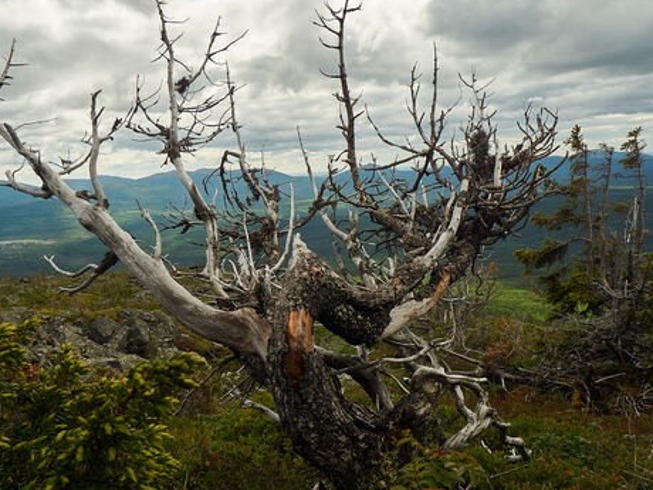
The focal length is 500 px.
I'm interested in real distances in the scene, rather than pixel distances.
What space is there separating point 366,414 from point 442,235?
304cm

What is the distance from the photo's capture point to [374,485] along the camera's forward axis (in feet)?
19.6

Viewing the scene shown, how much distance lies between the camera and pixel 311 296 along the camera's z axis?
18.1 ft

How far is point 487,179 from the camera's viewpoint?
9.41 m

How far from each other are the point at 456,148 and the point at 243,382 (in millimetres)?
5361

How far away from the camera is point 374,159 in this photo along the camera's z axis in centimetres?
867

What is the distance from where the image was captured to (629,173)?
24.1 meters

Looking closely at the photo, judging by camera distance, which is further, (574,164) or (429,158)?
(574,164)

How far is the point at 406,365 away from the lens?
9.68 metres

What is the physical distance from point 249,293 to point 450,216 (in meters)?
3.69

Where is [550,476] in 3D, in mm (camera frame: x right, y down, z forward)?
(3228, 3371, 7168)

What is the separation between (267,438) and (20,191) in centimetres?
549

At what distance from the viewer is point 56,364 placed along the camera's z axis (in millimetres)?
2617

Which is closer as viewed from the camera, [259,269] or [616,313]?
[259,269]

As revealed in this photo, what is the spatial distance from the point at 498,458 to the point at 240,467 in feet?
13.1

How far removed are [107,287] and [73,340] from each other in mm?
12230

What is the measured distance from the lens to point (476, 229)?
29.8 ft

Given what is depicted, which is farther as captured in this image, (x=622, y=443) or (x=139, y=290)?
(x=139, y=290)

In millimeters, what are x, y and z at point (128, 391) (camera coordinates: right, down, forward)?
(-836, 619, 2014)

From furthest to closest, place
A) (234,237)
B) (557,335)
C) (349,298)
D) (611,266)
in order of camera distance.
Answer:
1. (611,266)
2. (557,335)
3. (234,237)
4. (349,298)

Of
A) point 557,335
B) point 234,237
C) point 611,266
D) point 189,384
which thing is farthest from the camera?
point 611,266

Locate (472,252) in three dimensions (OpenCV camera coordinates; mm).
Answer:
(2495, 161, 8851)

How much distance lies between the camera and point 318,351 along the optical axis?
21.8ft
